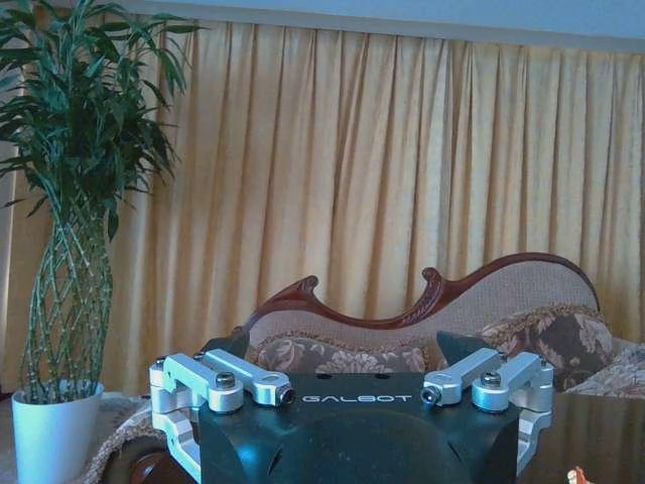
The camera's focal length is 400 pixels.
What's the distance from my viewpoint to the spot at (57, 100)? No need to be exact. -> Approximately 5 feet.
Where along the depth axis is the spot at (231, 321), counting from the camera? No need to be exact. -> Approximately 8 feet.
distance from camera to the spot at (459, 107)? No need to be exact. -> Approximately 8 feet.
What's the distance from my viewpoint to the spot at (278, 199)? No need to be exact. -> Approximately 8 feet.
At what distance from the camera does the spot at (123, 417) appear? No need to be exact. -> Approximately 7 feet.
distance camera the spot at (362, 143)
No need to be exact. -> Approximately 8 feet.
